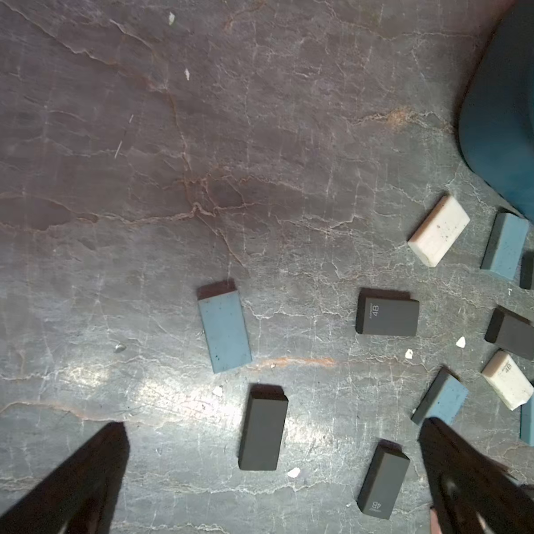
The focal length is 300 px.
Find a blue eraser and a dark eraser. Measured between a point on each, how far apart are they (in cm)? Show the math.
Blue eraser: pixel (509, 232), depth ≈ 23.1 cm
Dark eraser: pixel (387, 470), depth ≈ 21.8 cm
Offset across the image ≈ 19.1 cm
Depth offset = 23.1 - 21.8 = 1.3 cm
Distance = sqrt(offset across the image^2 + depth offset^2) = sqrt(19.1^2 + 1.3^2) = 19.1 cm
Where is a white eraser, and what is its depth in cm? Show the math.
Location: (447, 221)
Edge pixels: (418, 257), (460, 205)
Size in pixels = sqrt((460 - 418)^2 + (257 - 205)^2) = 67 px
Real size ≈ 4.7 cm
Distance = focal length * real size / size in pixels = 300 * 4.7 / 67 = 21.0 cm
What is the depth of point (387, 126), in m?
0.210
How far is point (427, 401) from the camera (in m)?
0.230
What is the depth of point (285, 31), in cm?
18.9
